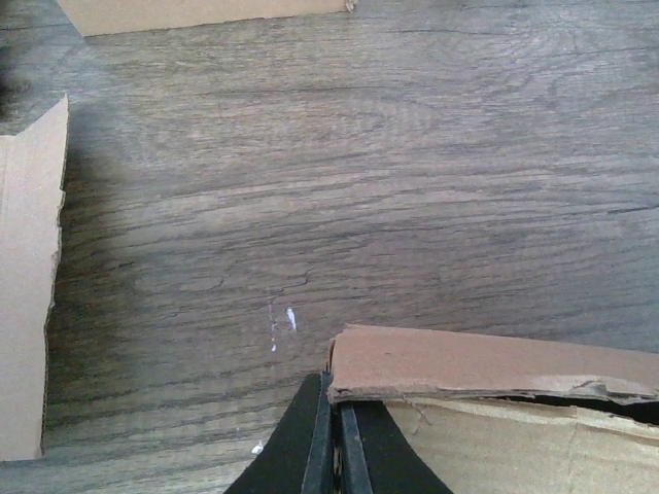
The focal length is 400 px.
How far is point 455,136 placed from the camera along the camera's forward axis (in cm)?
24.4

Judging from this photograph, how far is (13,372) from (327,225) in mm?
159

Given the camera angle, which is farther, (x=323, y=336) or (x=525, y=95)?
(x=525, y=95)

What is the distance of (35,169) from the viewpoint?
21.2 centimetres

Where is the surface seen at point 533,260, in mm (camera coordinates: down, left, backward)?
(6, -110, -220)

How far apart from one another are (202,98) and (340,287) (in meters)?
0.147

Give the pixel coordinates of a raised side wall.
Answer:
(484,365)

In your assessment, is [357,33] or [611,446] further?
[357,33]

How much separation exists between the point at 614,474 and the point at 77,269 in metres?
0.253

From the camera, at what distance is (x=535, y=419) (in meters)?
0.127

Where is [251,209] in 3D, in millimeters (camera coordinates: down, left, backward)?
(-23, 46, -228)

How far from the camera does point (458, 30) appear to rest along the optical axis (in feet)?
0.882

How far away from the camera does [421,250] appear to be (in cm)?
22.1

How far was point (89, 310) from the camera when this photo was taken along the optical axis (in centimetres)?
20.9

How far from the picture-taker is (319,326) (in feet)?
0.683

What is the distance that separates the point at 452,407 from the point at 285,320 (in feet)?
0.365

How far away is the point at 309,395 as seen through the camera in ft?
0.260

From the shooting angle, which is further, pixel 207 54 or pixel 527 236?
pixel 207 54
